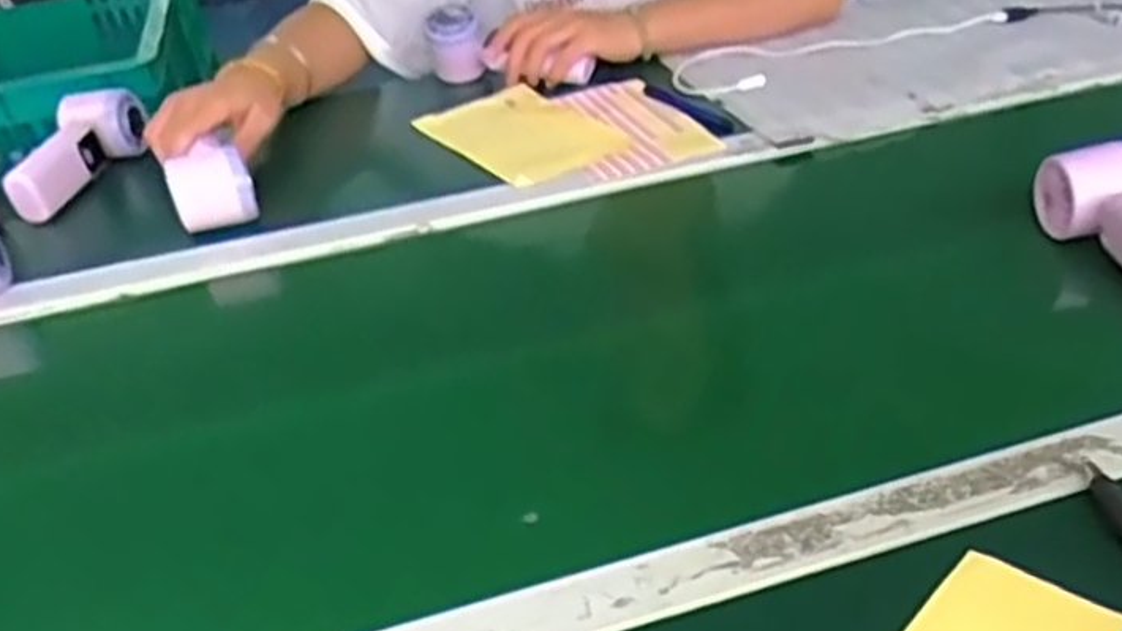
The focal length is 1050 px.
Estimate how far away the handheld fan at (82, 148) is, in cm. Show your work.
Opposite edges: (5, 197), (138, 99)
Real size ≈ 14.3 cm
Size in pixels = √((138 - 5)² + (197 - 99)²) = 165 px
Depth = focal length × real size / size in pixels = 1050 × 14.3 / 165 = 91.0 cm
